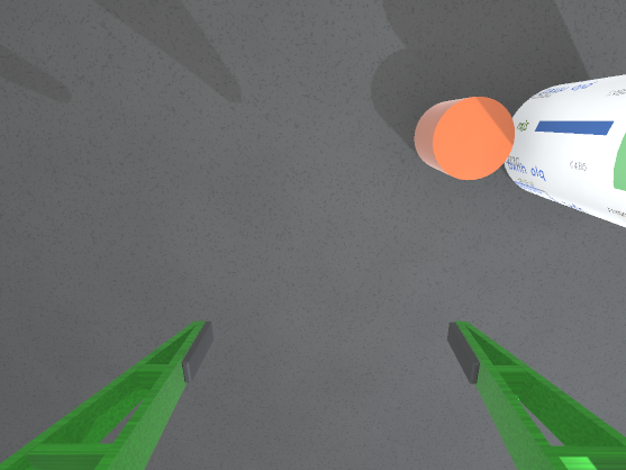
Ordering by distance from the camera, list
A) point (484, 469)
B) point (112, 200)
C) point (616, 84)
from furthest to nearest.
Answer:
point (484, 469) > point (112, 200) > point (616, 84)

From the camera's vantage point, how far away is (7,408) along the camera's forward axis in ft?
0.990

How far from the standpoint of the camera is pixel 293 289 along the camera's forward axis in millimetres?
253

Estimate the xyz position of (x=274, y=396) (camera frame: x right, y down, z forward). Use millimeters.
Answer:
(-31, 131, 284)

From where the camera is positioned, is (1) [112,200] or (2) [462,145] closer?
(2) [462,145]

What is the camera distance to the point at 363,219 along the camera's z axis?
234 millimetres

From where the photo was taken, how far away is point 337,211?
0.233 m

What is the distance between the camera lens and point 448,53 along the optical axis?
0.199m

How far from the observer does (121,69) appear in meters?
0.212

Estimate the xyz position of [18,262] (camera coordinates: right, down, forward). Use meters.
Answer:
(-0.210, 0.020, 0.258)

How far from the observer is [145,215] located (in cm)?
24.1

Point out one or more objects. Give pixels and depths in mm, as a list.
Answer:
- cylinder (465, 137): 174 mm
- can (609, 150): 127 mm

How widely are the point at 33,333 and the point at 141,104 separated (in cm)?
19.9

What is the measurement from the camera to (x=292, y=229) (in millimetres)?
239

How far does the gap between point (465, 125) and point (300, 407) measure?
244 millimetres

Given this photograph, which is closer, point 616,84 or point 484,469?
point 616,84

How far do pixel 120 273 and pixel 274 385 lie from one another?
0.472 ft

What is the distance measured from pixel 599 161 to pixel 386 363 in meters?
0.196
